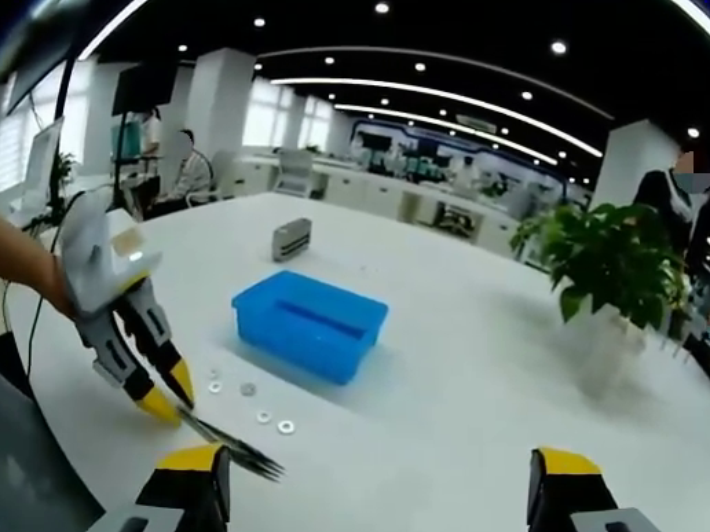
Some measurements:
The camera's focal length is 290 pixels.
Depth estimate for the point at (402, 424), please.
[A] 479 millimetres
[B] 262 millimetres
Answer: B
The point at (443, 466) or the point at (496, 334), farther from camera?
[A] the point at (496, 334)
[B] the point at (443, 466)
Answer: A
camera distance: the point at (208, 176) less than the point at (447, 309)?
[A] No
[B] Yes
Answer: A
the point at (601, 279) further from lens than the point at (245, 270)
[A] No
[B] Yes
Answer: A
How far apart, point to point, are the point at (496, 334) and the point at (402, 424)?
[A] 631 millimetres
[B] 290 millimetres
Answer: B
